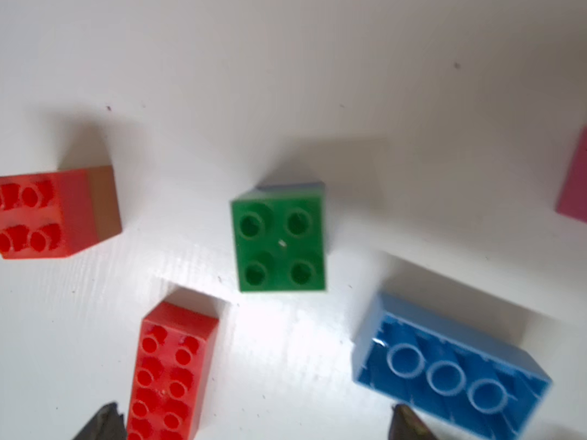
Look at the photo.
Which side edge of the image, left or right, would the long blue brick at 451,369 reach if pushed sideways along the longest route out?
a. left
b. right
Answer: a. left
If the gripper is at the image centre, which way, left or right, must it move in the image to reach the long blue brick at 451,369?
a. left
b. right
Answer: b. right
